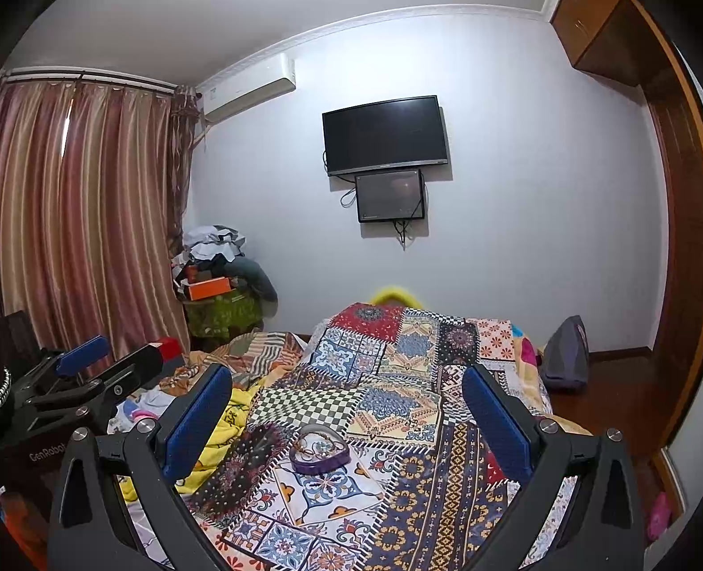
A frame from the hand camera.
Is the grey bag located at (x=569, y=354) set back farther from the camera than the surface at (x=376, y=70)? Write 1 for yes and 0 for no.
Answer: 0
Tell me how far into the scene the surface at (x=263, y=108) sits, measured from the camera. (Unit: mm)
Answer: 1696 mm or so.
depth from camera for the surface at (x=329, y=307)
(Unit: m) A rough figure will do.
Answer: It's 1.90 m away.
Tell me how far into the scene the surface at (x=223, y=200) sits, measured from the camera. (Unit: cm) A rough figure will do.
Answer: The surface at (x=223, y=200) sits about 198 cm away.
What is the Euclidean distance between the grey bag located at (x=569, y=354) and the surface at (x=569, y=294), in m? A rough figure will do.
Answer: Just about 0.40 m.
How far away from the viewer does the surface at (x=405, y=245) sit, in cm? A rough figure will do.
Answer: 162 cm or so.
